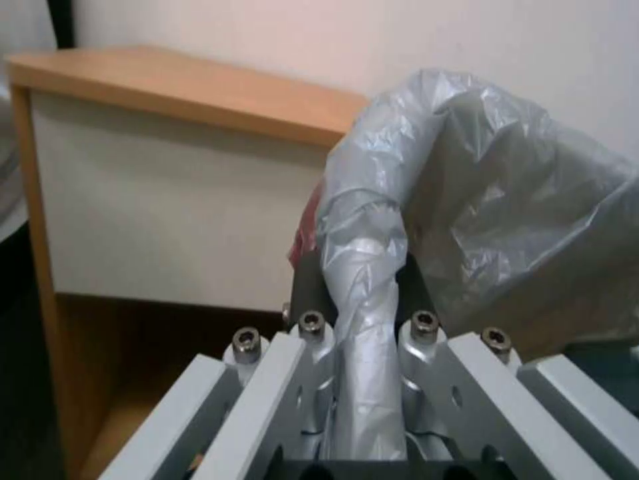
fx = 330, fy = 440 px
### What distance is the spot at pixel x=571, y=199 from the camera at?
It's 12.7 centimetres away.

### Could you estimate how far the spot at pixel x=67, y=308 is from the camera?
Close to 33.5 centimetres.

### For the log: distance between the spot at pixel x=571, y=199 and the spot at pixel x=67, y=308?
42.1 centimetres or so.

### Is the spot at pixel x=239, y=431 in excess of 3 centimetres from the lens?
yes

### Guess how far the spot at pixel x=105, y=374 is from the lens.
45.3 centimetres, roughly.

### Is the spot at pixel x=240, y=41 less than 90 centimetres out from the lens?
yes

